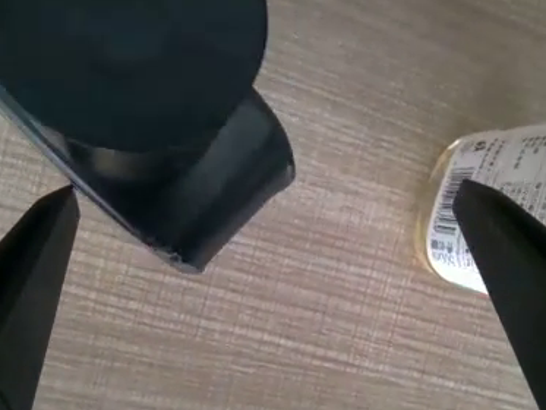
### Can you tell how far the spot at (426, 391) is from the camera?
Somewhere near 213 millimeters.

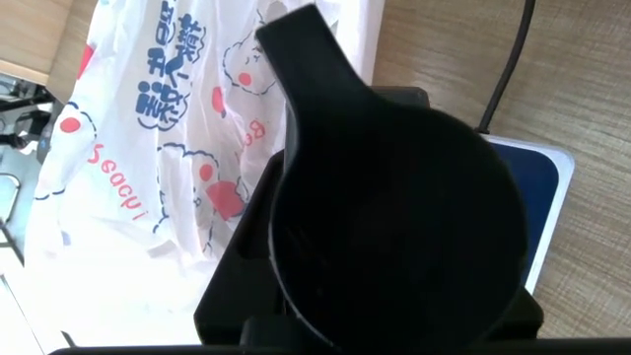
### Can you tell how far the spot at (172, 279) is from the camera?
Somewhere near 284 millimeters.

